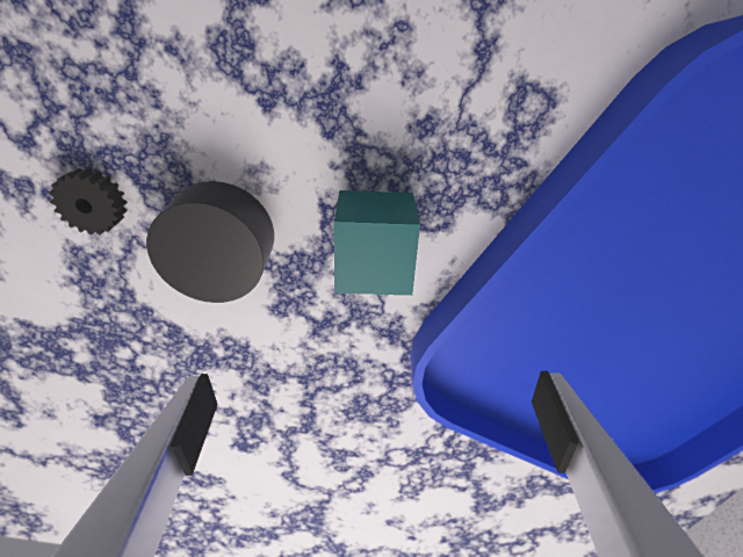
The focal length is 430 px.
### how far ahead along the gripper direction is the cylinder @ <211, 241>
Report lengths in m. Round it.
0.09 m

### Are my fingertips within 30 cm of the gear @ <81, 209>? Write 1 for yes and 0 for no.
1

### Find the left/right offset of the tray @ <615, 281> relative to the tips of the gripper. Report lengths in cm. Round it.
14 cm to the right

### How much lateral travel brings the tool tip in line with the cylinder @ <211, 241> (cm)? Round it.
8 cm to the left

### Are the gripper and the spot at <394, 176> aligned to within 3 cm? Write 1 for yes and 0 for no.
1

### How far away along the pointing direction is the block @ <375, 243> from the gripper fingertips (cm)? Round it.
8 cm

